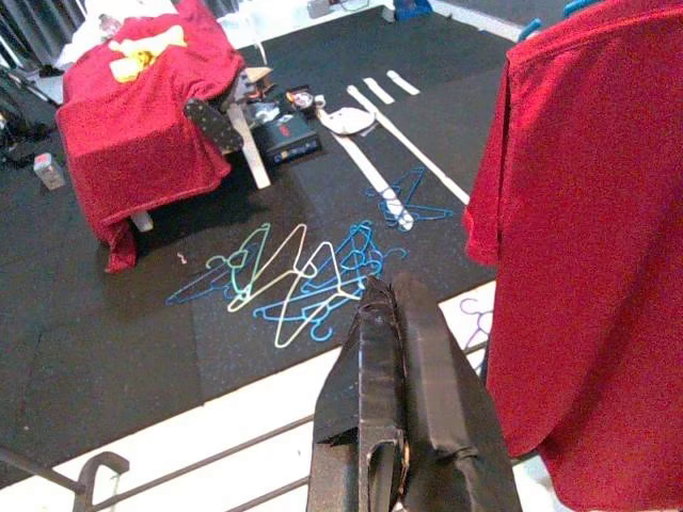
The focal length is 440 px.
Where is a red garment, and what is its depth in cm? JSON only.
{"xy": [139, 157], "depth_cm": 119.6}
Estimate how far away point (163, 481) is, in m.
0.835
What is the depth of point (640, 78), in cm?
33.0
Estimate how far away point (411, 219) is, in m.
1.315
